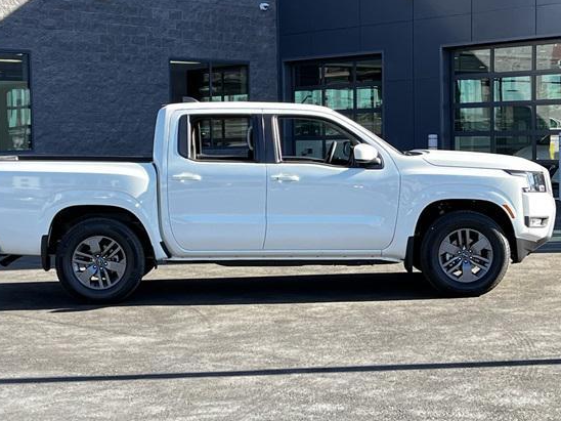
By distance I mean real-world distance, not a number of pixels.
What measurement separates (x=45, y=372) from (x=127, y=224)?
2982 millimetres

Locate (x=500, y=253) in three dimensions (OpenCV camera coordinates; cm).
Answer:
(210, 41, 961)

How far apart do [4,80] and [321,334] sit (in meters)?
14.3

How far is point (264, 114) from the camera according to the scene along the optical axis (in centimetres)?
987

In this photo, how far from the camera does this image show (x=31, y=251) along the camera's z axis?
9.44 m

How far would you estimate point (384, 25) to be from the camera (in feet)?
77.3

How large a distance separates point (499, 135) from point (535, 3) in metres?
2.96

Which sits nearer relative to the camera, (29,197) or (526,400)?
(526,400)

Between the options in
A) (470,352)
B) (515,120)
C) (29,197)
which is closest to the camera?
(470,352)

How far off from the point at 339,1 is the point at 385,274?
14076 mm

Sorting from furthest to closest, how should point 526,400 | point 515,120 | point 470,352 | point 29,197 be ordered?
point 515,120
point 29,197
point 470,352
point 526,400

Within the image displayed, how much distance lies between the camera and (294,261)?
9637 millimetres

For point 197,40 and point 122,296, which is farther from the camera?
point 197,40

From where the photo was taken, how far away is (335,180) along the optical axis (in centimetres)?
956

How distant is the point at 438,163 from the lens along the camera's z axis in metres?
9.69

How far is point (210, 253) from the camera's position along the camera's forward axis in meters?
9.59

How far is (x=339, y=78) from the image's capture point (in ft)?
82.0

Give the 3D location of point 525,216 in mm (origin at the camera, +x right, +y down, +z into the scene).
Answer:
(2368, 59, 9707)

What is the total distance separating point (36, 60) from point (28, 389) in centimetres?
1552

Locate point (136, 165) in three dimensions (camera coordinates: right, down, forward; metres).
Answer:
(-1.38, -0.43, 9.58)

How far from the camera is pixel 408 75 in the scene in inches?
913

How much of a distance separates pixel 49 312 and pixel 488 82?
15086 mm

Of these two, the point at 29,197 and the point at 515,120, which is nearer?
the point at 29,197
